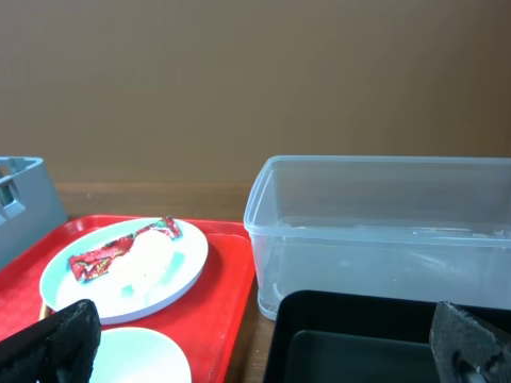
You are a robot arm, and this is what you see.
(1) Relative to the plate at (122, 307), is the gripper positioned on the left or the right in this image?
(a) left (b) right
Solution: b
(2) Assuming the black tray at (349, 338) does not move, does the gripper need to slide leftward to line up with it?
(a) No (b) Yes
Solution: a
